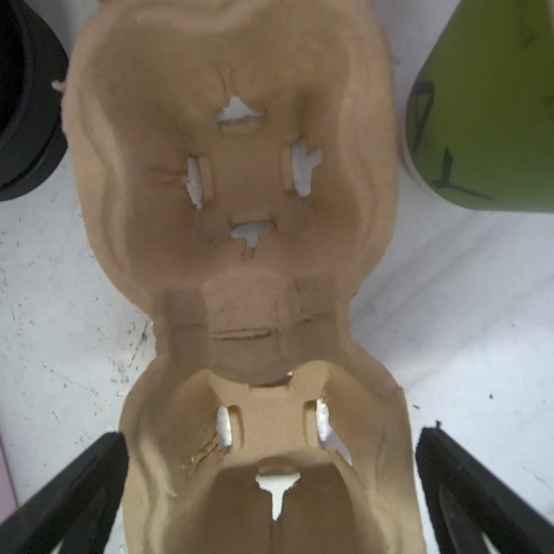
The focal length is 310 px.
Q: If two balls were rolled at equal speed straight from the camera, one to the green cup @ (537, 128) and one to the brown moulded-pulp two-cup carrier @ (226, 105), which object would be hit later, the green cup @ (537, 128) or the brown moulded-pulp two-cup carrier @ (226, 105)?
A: The brown moulded-pulp two-cup carrier.
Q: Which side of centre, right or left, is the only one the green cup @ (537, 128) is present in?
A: Right.
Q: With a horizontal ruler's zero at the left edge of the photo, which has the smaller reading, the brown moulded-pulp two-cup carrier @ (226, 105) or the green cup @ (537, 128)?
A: The brown moulded-pulp two-cup carrier.
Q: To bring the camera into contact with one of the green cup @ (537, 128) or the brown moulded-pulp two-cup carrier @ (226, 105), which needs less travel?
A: The green cup.
